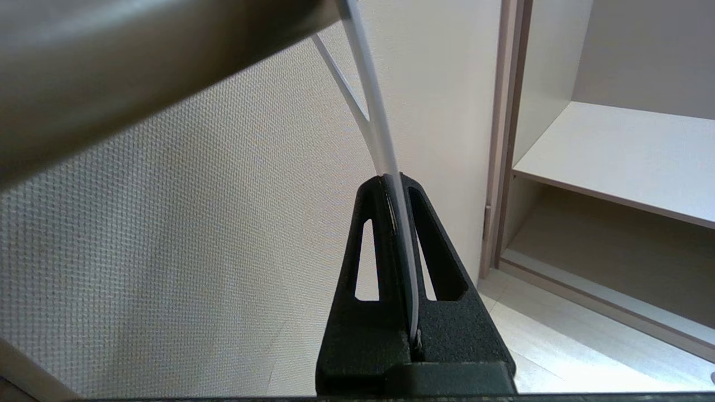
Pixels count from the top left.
**Distance of the spot at pixel (532, 330) from the lens in cm?**
Approx. 97.6 centimetres

**Distance of the spot at pixel (651, 47) from the lens in cm?**
Approx. 93.7 centimetres

**Distance of the spot at pixel (653, 352) from the lens in cm?**
Approx. 89.0 centimetres

**Distance of the spot at pixel (499, 308) from the lens in cm?**
Approx. 102.8 centimetres

**Distance of the spot at pixel (522, 245) from the lens in cm?**
Approx. 110.2 centimetres

